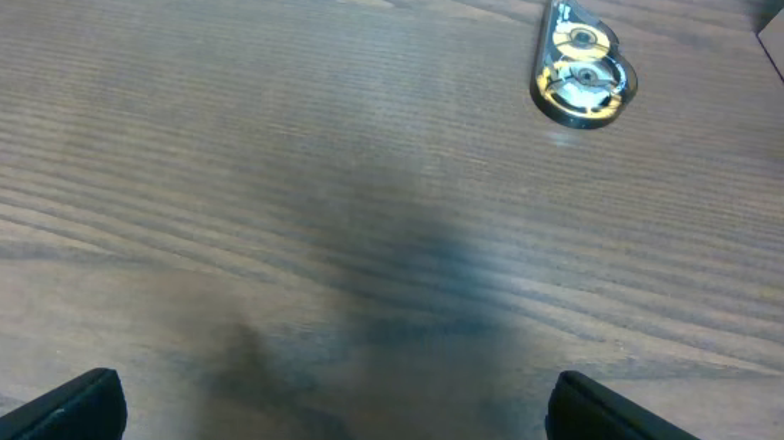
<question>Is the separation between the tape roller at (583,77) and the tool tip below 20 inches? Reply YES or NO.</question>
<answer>YES.</answer>
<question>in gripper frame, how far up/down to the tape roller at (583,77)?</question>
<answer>1.6 inches up.</answer>
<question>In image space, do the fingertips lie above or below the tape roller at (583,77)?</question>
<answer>Below.</answer>
